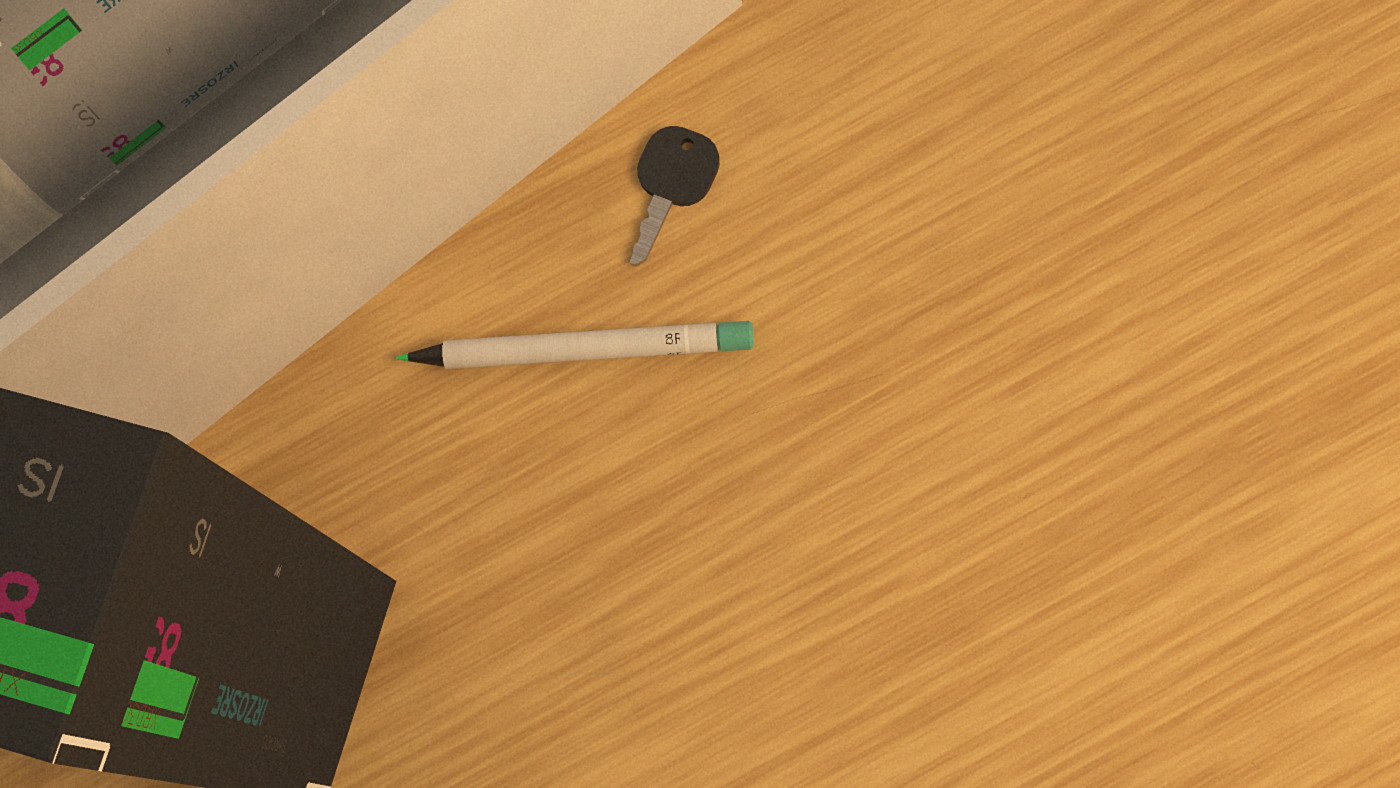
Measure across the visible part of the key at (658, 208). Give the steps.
Real span: about 4.7 cm
Edges: (632, 265), (694, 131)
Apparent span = sqrt((694 - 632)^2 + (265 - 131)^2) = 148 px
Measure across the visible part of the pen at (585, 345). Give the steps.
Real span: about 11.0 cm
Edges: (396, 358), (753, 334)
Apparent span = sqrt((753 - 396)^2 + (358 - 334)^2) = 358 px
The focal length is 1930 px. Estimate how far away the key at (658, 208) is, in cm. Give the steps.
Depth = focal length * real span / apparent span = 1930 * 4.7 / 148 = 61.3 cm
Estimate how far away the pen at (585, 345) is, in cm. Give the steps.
Depth = focal length * real span / apparent span = 1930 * 11.0 / 358 = 59.3 cm
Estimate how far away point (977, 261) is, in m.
0.588
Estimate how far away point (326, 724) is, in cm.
54.5
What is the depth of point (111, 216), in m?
0.614
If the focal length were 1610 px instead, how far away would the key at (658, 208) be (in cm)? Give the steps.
Depth = focal length * real span / apparent span = 1610 * 4.7 / 148 = 51.1 cm
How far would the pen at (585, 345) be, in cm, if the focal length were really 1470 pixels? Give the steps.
Depth = focal length * real span / apparent span = 1470 * 11.0 / 358 = 45.2 cm
